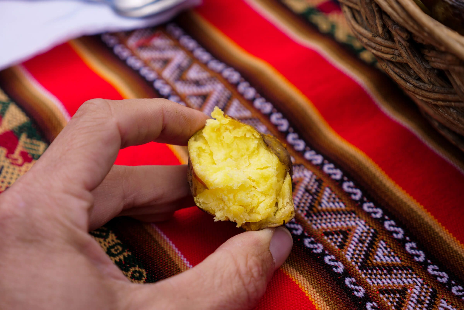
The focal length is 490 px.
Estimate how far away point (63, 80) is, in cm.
26.2
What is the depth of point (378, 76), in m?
0.26
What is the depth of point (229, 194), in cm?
19.4
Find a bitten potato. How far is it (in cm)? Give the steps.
Position in the image: (240, 174)
Edge pixels: (201, 129), (284, 223)
Span in pixels = √((284 - 201)² + (223 - 129)²) = 125 px
Real span ≈ 5.0 cm
Distance = focal length × real span / span in pixels = 490 × 5.0 / 125 = 19.6 cm
